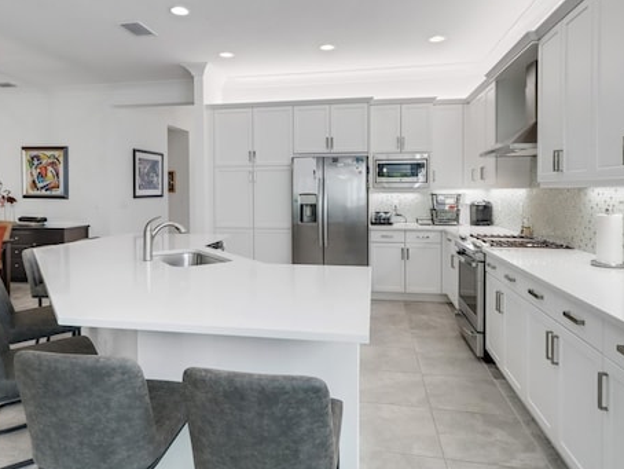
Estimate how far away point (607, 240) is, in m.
2.404
